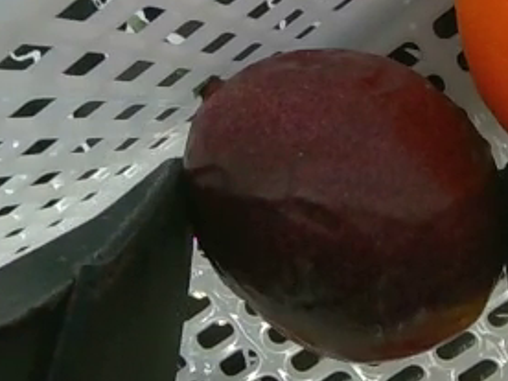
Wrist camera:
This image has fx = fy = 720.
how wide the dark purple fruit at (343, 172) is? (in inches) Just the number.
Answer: 2.2
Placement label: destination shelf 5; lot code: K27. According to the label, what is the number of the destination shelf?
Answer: Shelf 5.
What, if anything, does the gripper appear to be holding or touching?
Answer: The gripper appears to be touching a large, dark reddish-purple fruit.
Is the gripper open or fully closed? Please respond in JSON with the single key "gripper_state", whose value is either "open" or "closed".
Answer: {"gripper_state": "open"}
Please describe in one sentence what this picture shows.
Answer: A large, dark reddish-purple fruit resembling a mango lies in a white perforated basket between dark gripper fingers, with part of a rounded orange object visible at the upper right.
